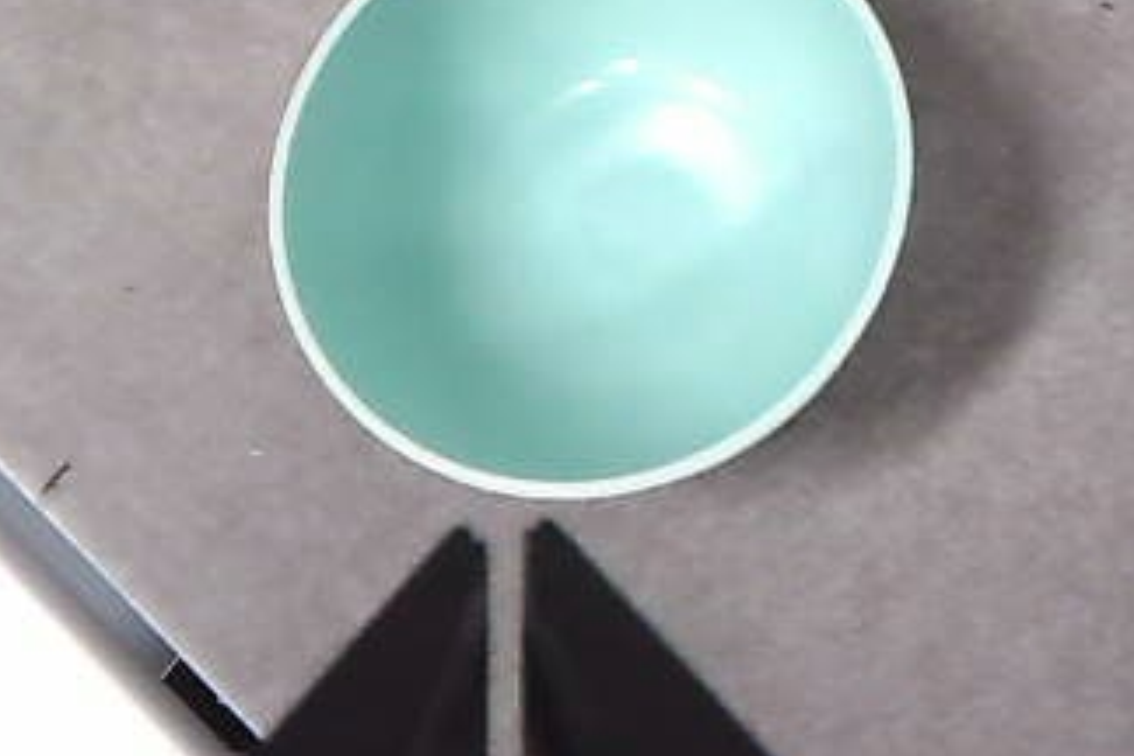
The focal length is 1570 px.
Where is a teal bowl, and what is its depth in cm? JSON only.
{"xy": [593, 180], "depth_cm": 34.4}
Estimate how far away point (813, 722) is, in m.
0.299
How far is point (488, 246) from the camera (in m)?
0.342
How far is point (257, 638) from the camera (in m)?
0.335
